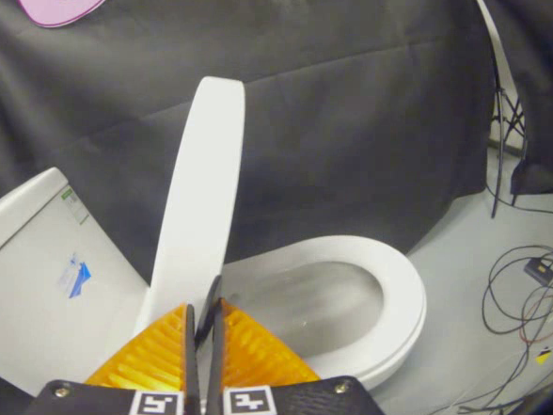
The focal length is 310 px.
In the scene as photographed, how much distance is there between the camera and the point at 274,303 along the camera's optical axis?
0.48 metres

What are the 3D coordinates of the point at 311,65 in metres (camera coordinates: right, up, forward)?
(0.092, 0.346, 0.603)

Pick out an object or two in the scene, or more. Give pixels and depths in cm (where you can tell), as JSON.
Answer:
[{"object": "tank", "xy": [16, 282], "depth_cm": 24.0}, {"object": "white toilet lid", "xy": [199, 198]}, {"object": "grey floor", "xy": [467, 348]}, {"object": "seat", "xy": [397, 292], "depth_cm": 36.2}, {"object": "open bowl", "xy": [312, 311], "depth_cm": 45.9}]

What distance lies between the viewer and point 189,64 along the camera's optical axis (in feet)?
1.86

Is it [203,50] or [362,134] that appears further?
[362,134]

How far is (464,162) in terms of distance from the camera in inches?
31.23

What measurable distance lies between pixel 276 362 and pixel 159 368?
0.04m

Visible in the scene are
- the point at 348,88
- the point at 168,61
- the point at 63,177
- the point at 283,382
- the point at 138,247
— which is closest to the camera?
the point at 283,382

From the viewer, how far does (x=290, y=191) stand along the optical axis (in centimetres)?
73.2

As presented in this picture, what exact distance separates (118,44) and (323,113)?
0.49 meters

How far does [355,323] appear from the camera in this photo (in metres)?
0.39

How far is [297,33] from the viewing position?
1.857ft

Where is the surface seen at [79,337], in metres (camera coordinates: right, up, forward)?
(-0.234, -0.197, 0.299)

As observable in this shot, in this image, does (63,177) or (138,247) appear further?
(138,247)

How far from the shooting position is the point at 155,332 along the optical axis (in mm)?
107

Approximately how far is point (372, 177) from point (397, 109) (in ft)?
0.66

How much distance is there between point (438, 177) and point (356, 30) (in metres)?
0.49

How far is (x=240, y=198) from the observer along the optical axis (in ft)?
2.37
